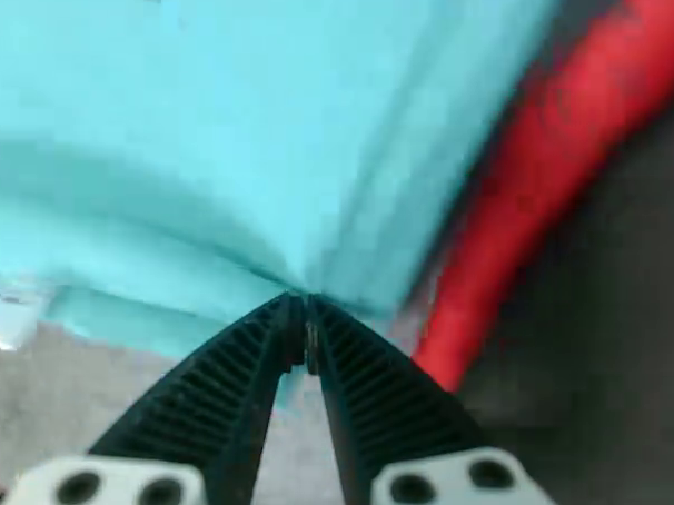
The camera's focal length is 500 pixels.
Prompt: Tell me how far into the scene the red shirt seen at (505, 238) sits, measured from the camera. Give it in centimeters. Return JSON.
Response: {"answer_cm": 12.4}

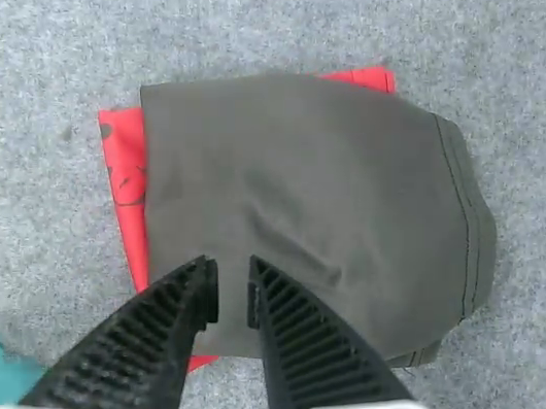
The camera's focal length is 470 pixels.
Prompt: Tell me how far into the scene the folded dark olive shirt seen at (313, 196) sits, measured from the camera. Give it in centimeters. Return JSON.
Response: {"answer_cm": 24.6}

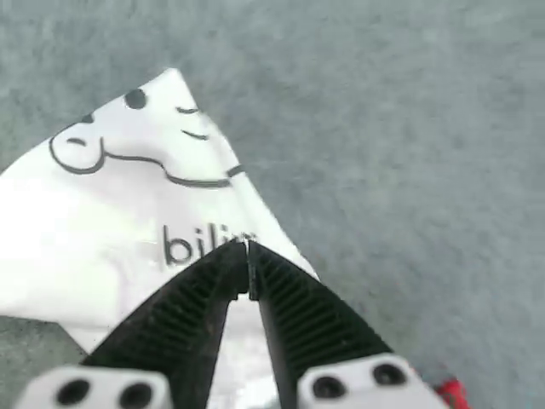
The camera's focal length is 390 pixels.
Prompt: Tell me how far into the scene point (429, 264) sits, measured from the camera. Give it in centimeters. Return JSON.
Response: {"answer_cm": 24.7}

